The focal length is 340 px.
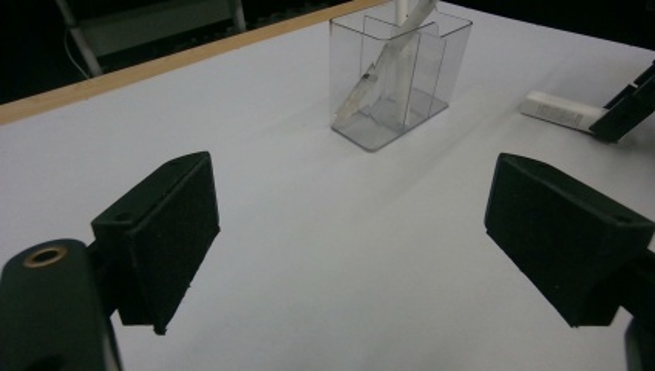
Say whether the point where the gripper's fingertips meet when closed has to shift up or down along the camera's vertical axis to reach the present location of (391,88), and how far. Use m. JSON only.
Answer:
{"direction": "up", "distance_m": 0.082}

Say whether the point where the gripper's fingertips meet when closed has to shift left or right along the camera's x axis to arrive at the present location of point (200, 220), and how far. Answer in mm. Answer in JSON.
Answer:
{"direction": "left", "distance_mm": 44}

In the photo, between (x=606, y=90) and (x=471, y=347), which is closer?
(x=471, y=347)

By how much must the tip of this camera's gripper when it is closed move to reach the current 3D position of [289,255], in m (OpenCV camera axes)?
(-0.036, 0.046, 0.119)

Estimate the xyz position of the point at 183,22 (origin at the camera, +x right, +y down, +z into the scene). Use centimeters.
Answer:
(-72.7, -82.0, 167.3)

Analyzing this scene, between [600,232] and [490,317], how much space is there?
155mm

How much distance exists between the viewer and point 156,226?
0.229ft

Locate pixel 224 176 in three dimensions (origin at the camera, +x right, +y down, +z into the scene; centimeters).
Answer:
(-8.9, -0.8, 28.9)

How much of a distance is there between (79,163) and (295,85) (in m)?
0.236

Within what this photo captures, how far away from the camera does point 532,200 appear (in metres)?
0.083

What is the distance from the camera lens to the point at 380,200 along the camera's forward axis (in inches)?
10.49

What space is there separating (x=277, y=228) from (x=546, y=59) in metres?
0.440

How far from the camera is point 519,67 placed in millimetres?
434

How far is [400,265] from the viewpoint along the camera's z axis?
0.224m

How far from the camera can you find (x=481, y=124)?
34.1 centimetres

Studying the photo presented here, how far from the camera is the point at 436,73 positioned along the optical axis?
1.004ft

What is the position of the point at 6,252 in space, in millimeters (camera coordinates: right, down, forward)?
(-224, 47, 233)

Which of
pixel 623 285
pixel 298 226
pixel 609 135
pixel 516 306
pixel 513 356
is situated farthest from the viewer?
pixel 609 135

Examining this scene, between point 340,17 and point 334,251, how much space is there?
0.606ft

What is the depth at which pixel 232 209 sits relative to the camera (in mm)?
261

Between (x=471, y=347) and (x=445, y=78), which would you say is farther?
(x=445, y=78)

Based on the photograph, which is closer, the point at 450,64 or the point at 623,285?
the point at 623,285

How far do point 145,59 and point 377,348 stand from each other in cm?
189.2

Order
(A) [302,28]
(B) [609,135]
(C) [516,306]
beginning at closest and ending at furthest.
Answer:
(C) [516,306]
(B) [609,135]
(A) [302,28]

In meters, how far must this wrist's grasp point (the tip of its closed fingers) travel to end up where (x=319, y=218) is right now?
0.145

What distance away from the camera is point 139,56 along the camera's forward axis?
5.366 ft

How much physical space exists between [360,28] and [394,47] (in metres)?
0.056
